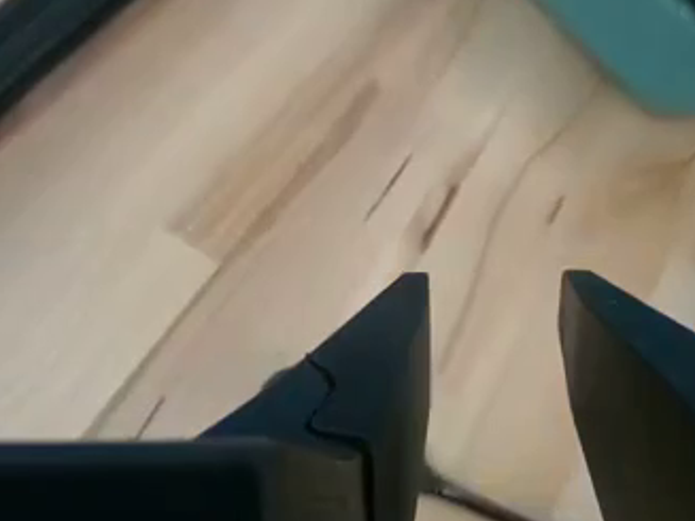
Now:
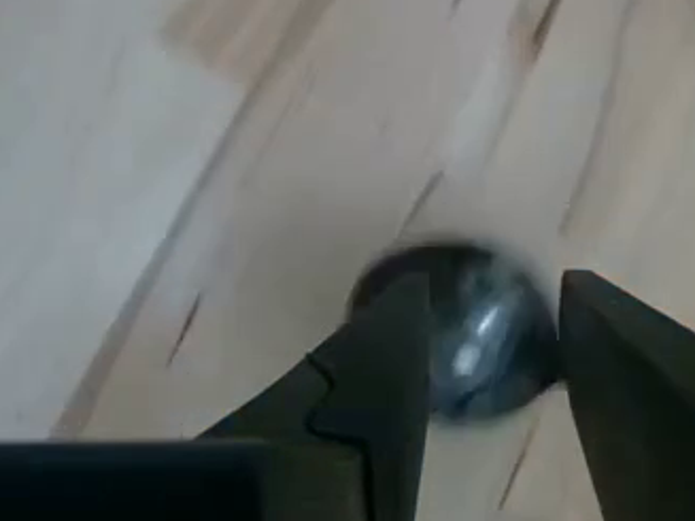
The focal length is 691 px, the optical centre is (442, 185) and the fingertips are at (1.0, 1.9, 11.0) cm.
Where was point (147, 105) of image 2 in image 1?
[148, 271]
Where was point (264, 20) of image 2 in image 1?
[235, 222]
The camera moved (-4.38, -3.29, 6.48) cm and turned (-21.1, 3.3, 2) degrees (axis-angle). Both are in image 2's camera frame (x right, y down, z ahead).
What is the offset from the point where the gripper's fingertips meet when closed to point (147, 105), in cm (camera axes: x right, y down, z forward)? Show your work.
Same point in image 1: (148, 271)
Lens distortion: small
Corrected for the turn = (148, 271) rotated by (21.1, -3.3, -2) degrees = (92, 23)
Disparity in y = 23 - 105 = -82 px
Pixels from centre = 23 - 185 = -162 px
Depth = (focal length × move down - pixels from centre × move ahead) / disparity = (691 × (-3.29) - (-162) × 6.48) / (-82) = (-2273.39 - (-1049.76)) / (-82) = -1223.63 / (-82) = 14.9 cm
Right of the camera = (x - centre x) × depth / focal length = (147 - 442) × 14.9 / 691 = -6.4 cm
Down from the camera = (y - centre y) × depth / focal length = (105 - 185) × 14.9 / 691 = -1.7 cm
From the fingertips = (right, down, depth) - fingertips = (-6.4, -1.7, 14.9) - (1.0, 1.9, 11.0) = (-7.4, -3.6, 3.9) cm
Would closing now pinch that exact spot? no
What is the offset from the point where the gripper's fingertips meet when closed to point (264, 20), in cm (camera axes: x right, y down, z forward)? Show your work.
Same point in image 1: (235, 222)
Lens distortion: small
Corrected for the turn = (235, 222) rotated by (21.1, -3.3, -2) degrees = (176, -33)
Disparity in x = 176 - 264 = -88 px
Pixels from centre = 176 - 442 = -266 px
Depth = (focal length × move right - pixels from centre × move ahead) / disparity = (691 × (-4.38) - (-266) × 6.48) / (-88) = (-3026.58 - (-1723.68)) / (-88) = -1302.9 / (-88) = 14.8 cm
Right of the camera = (x - centre x) × depth / focal length = (264 - 442) × 14.8 / 691 = -3.8 cm
Down from the camera = (y - centre y) × depth / focal length = (20 - 185) × 14.8 / 691 = -3.5 cm
From the fingertips = (right, down, depth) - fingertips = (-3.8, -3.5, 14.8) - (1.0, 1.9, 11.0) = (-4.8, -5.4, 3.8) cm
Would closing now pinch that exact spot? no
